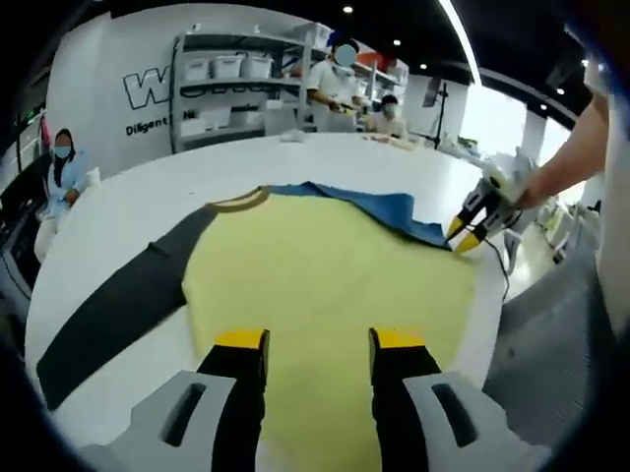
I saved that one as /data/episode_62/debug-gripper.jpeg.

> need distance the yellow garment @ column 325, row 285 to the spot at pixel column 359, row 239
Approx. 4.3 inches.
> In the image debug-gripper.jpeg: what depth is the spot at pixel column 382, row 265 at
Approx. 10.7 inches.
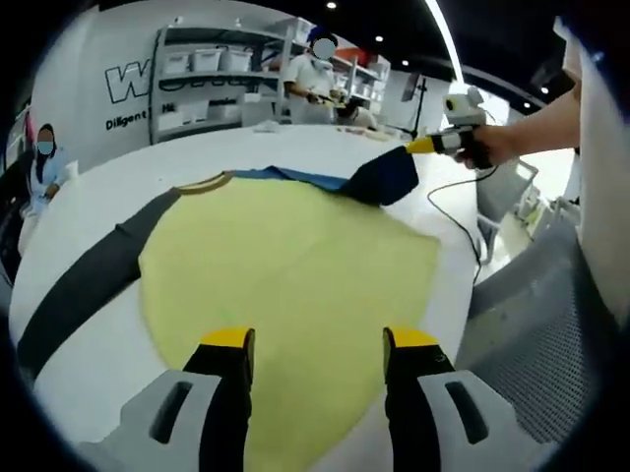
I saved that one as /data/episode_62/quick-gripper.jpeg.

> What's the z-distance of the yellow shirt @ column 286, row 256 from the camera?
Approx. 9.3 inches.
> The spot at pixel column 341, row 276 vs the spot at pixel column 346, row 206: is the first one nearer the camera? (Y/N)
Y.
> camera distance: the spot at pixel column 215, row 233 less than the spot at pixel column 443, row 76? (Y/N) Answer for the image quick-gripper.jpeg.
Y.
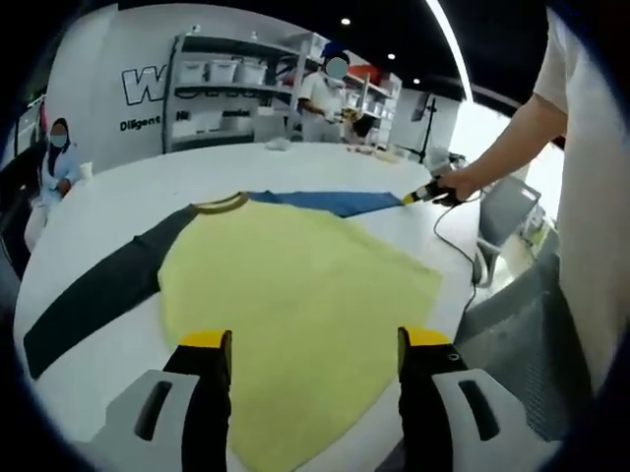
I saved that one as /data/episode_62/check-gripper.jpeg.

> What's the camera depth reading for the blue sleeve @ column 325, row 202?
Approx. 19.4 inches.
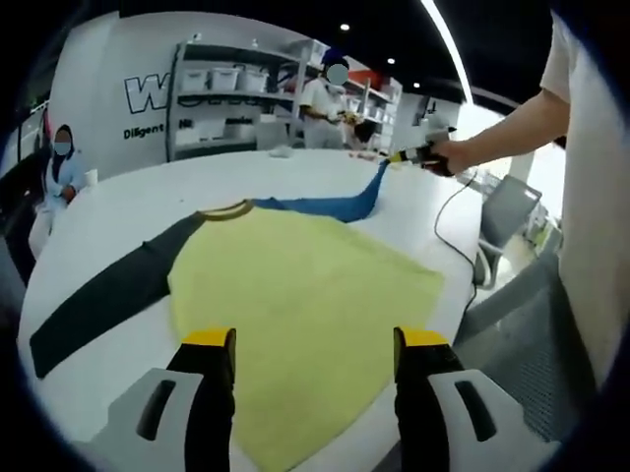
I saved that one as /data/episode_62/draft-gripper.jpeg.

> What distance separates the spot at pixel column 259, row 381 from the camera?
Approx. 5.9 inches.
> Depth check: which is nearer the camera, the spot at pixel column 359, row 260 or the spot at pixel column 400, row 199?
The spot at pixel column 359, row 260.
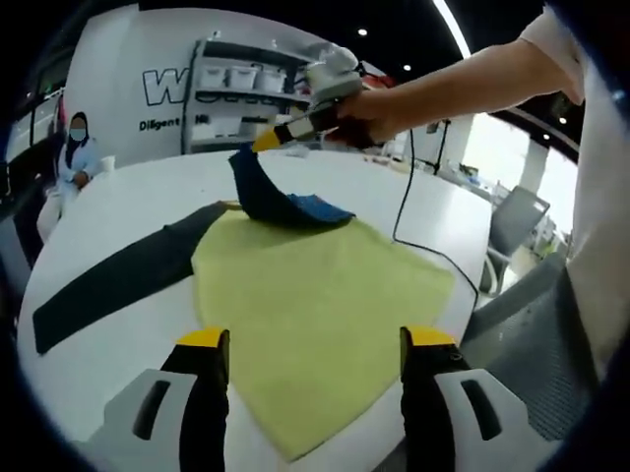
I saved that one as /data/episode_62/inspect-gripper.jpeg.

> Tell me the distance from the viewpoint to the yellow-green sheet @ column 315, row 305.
Approx. 9.3 inches.
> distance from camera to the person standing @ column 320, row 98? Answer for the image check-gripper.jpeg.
Approx. 58.0 inches.
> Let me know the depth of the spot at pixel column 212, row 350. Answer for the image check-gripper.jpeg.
Approx. 3.0 inches.
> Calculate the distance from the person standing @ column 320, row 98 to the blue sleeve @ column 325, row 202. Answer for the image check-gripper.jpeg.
Approx. 57.1 inches.
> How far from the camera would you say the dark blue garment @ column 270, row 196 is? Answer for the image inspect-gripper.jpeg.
Approx. 13.2 inches.
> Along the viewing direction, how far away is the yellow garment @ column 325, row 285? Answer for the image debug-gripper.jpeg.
Approx. 9.2 inches.
